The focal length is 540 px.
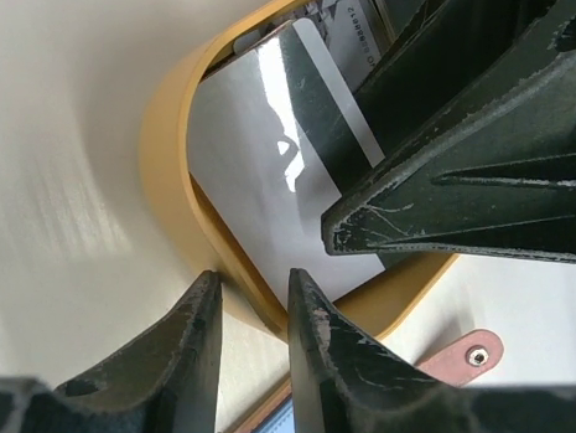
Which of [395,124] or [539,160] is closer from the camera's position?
[539,160]

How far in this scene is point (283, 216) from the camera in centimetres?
16.4

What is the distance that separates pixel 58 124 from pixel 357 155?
9.0cm

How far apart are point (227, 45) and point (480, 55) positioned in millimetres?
77

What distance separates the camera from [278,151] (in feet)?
0.521

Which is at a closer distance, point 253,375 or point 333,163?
point 333,163

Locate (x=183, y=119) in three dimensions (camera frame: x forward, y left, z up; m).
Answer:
(0.126, 0.025, 0.023)

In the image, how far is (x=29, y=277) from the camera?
14.9 cm

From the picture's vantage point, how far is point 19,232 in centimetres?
14.7

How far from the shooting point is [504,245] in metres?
0.148

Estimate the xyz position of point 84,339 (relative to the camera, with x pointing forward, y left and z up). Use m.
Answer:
(0.158, 0.061, -0.037)

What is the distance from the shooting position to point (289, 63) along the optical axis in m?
0.155

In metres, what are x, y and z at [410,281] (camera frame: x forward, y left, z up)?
(0.175, -0.039, -0.021)

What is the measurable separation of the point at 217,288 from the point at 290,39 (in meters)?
0.075

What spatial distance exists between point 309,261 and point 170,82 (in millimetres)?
68

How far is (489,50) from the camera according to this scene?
165mm

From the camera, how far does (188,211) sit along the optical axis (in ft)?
0.435

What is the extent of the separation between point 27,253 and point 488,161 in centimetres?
12.8

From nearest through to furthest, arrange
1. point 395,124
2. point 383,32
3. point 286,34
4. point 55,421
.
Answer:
point 55,421, point 286,34, point 395,124, point 383,32

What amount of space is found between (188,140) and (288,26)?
1.71 inches

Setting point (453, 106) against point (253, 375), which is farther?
point (253, 375)

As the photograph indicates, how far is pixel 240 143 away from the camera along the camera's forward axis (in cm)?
15.5

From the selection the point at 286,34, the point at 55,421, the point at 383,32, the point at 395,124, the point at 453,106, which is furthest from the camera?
the point at 383,32
